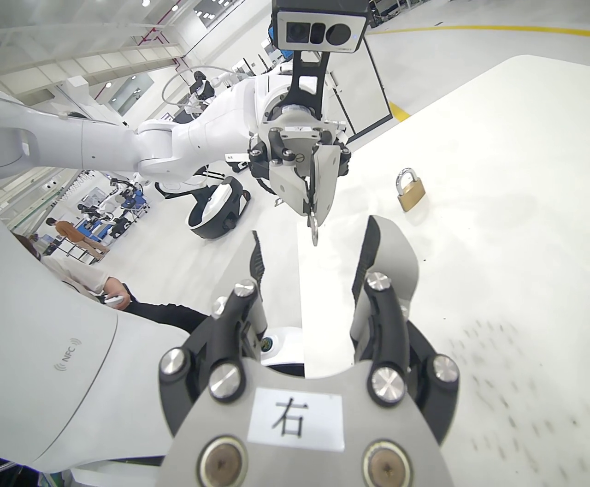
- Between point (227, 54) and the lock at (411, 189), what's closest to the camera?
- the lock at (411, 189)
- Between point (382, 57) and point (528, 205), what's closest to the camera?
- point (528, 205)
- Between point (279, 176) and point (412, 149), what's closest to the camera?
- point (279, 176)
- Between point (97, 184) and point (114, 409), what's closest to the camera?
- point (114, 409)
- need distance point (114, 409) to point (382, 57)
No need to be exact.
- 461cm
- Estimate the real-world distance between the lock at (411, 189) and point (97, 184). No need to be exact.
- 644cm
